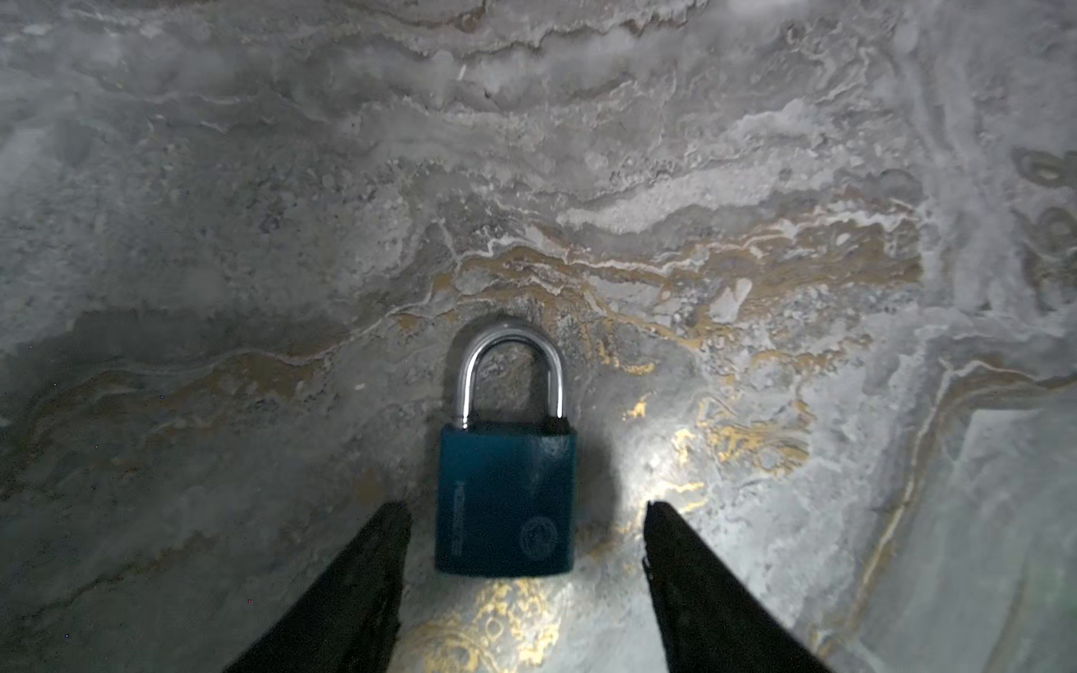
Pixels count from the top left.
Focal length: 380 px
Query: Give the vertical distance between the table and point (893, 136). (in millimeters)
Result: around 0 millimeters
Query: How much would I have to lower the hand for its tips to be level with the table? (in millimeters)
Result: around 18 millimeters
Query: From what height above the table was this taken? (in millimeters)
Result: around 114 millimeters
